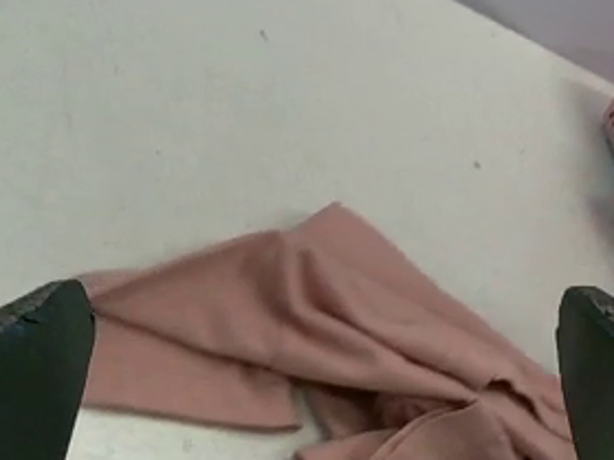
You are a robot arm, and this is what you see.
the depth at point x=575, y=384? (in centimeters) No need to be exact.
14 cm.
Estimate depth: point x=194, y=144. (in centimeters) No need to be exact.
55 cm or so.
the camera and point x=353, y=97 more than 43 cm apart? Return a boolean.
true
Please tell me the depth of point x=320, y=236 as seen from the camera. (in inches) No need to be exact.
I'd estimate 22 in.
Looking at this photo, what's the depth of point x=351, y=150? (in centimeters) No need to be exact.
About 63 cm from the camera.
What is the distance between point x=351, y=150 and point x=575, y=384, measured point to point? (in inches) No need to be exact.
Estimated: 20 in.
